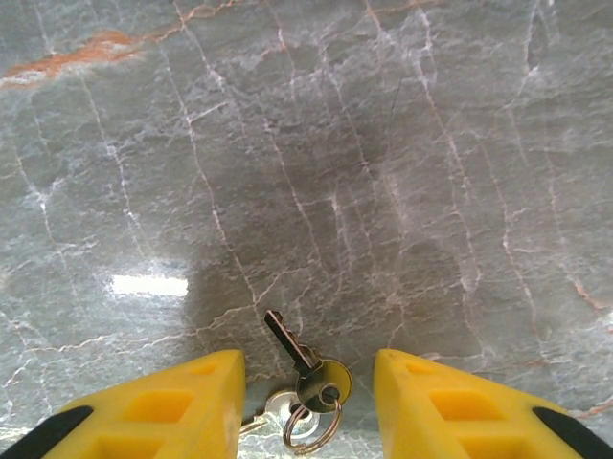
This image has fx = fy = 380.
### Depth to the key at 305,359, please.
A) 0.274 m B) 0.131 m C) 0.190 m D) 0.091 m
D

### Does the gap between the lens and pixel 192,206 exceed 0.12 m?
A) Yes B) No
B

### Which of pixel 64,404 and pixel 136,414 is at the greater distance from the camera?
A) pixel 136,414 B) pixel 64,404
B

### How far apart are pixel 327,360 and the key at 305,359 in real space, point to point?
0.006 m.

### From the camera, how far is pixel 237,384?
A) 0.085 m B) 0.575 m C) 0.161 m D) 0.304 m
A

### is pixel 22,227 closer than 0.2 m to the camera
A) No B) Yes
B

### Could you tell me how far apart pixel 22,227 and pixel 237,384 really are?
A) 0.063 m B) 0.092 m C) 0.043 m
A

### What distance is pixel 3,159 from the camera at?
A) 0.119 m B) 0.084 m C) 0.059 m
B

